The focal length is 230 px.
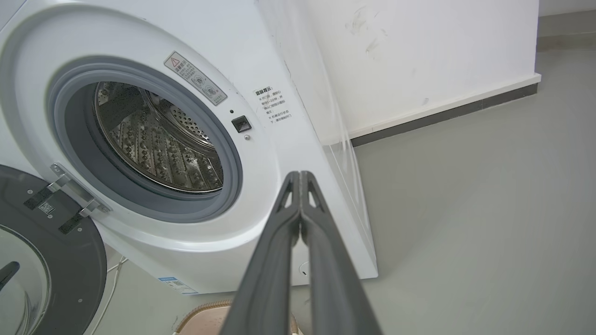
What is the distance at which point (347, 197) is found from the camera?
403 mm

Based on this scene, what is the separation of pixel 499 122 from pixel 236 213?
89.5 centimetres

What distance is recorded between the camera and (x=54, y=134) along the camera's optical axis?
0.378 meters

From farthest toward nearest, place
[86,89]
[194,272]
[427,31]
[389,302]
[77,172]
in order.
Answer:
[427,31] > [194,272] > [389,302] > [77,172] > [86,89]

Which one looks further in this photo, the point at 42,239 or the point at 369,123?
the point at 369,123

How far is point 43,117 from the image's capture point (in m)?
0.361

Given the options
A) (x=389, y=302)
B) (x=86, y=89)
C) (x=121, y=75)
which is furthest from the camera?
(x=389, y=302)

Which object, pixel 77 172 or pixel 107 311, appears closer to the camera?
pixel 77 172

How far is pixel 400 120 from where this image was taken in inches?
34.74

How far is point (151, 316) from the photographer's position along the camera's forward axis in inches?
29.65

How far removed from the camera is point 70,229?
0.434 metres

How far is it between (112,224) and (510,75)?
1.254 metres

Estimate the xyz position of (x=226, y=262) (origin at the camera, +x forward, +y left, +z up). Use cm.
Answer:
(54.3, 16.6, -23.5)

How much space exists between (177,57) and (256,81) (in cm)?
10.7

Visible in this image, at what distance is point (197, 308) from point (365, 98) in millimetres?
835

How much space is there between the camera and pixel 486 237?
512 mm

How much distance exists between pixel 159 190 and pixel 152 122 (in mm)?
324

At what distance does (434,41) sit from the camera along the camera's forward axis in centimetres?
71.8

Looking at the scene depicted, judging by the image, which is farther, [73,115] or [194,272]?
[194,272]

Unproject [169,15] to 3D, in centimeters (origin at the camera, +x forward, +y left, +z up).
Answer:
(23.5, 13.4, 15.7)

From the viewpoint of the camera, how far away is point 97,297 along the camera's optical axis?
1.538 ft

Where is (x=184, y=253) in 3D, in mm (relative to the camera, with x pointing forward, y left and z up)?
(537, 265, -211)

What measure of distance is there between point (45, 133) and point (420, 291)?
79.6 cm
